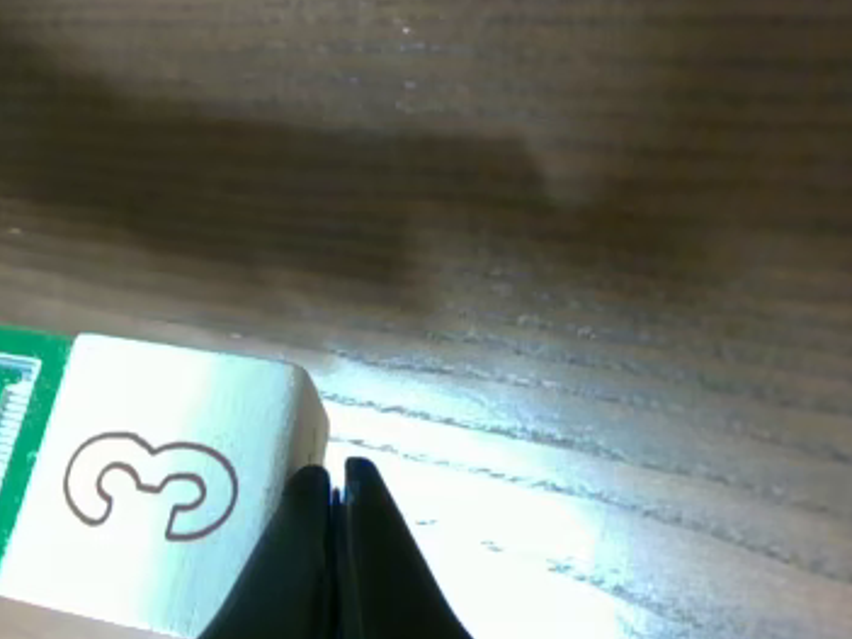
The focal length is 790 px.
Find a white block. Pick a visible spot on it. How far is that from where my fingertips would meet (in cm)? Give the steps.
Where the fingertips would meet: pixel (314, 529), depth ~ 9.5 cm
White block: pixel (185, 428), depth ~ 8.9 cm
Forward = object depth - fingertip depth = 8.9 - 9.5 = -0.6 cm
Right of the fingertips ~ -1.5 cm
Down from the fingertips ~ -1.3 cm
Straight-line distance = sqrt(forward**2 + right**2 + down**2) = sqrt((-0.6)**2 + (-1.5)**2 + (-1.3)**2) = 2.1 cm
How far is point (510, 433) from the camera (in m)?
0.145
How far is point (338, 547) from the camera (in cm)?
7.3
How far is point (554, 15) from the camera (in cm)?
13.7
